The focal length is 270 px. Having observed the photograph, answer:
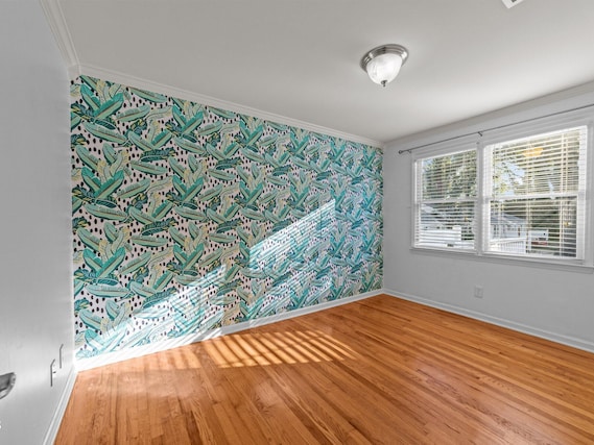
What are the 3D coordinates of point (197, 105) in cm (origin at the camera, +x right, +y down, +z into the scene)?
(-101, -119, 273)

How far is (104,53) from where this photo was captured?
2.07 metres

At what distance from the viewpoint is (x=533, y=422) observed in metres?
1.63

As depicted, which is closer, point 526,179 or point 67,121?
point 67,121

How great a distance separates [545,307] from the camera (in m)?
2.78

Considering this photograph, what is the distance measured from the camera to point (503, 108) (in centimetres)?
304

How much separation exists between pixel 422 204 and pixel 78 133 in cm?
409

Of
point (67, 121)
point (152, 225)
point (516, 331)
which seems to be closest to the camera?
point (67, 121)

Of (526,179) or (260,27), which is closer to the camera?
(260,27)

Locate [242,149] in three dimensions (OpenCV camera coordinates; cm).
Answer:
(-61, -82, 300)

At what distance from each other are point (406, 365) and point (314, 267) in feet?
5.48

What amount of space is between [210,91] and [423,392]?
125 inches

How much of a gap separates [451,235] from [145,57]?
394 cm

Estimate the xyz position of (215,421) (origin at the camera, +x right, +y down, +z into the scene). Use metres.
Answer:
(-0.51, 1.25, 1.68)

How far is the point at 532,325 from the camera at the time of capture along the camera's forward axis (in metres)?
2.87

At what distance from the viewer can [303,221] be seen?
11.6 feet

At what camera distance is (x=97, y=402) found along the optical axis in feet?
6.07

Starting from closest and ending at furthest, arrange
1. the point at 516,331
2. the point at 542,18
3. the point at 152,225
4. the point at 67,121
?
the point at 542,18 → the point at 67,121 → the point at 152,225 → the point at 516,331

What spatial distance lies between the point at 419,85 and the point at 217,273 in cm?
275

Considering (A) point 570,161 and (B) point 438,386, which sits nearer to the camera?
(B) point 438,386

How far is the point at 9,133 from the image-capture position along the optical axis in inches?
44.5

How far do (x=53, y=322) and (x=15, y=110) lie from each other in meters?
1.21

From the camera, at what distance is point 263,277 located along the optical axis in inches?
125
